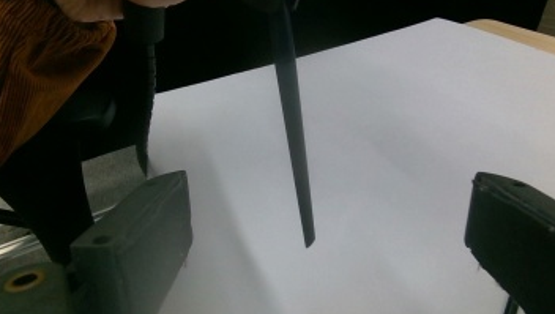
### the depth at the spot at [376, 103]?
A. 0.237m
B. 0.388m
B.

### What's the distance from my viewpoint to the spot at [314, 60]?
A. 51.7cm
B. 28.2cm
A.

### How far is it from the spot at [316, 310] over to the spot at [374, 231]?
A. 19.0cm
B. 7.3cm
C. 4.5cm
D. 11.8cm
B.

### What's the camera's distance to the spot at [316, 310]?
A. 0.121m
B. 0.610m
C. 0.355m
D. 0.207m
D.

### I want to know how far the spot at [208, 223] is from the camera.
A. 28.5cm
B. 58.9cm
A.

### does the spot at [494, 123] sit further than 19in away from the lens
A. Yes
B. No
B.

